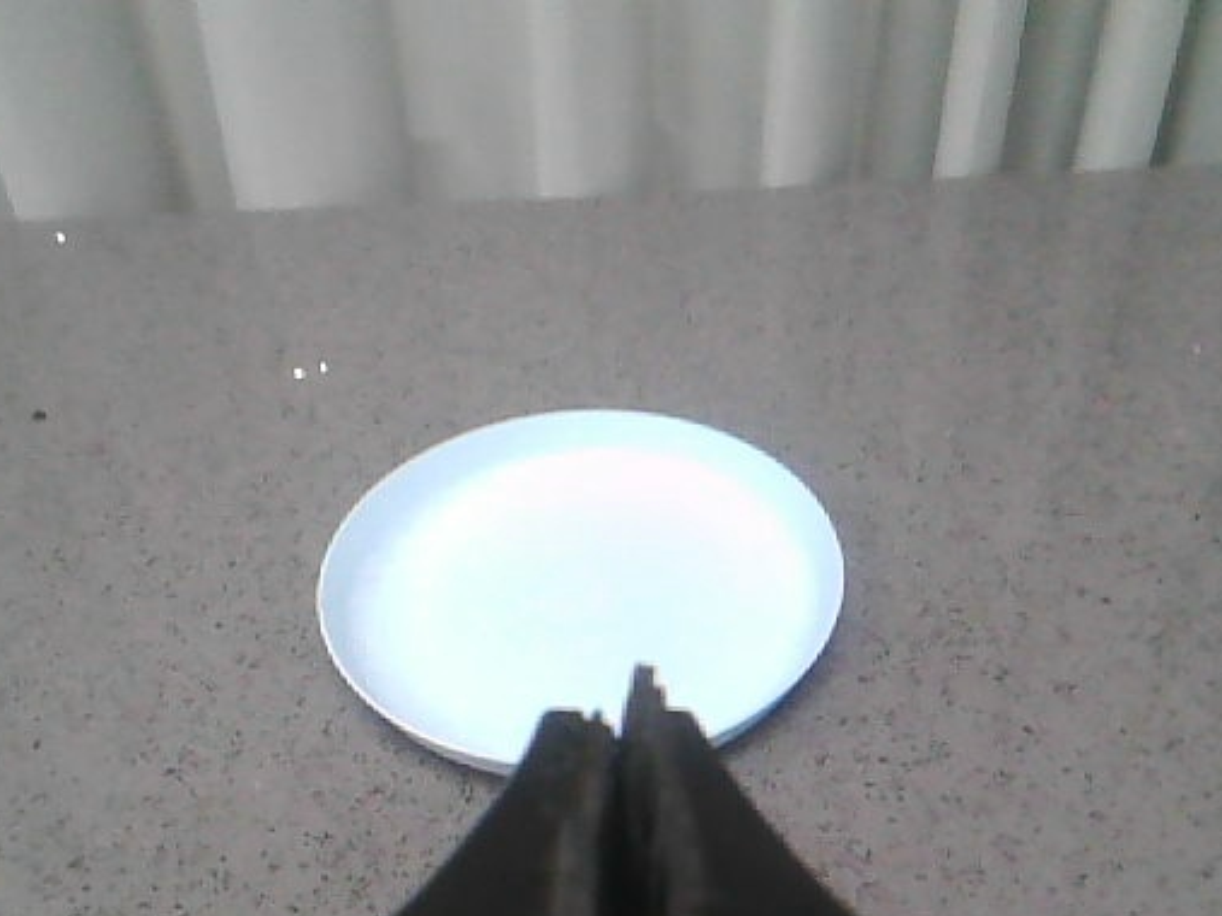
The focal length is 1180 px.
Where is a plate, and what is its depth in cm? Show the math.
Pixel: (550, 553)
Edges: (322, 619), (840, 550)
Size in pixels = sqrt((840 - 322)^2 + (619 - 550)^2) = 523 px
Real size ≈ 18.4 cm
Depth = focal length * real size / size in pixels = 1180 * 18.4 / 523 = 41.5 cm
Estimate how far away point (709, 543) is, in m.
0.456
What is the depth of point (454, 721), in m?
0.388
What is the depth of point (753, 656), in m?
0.408
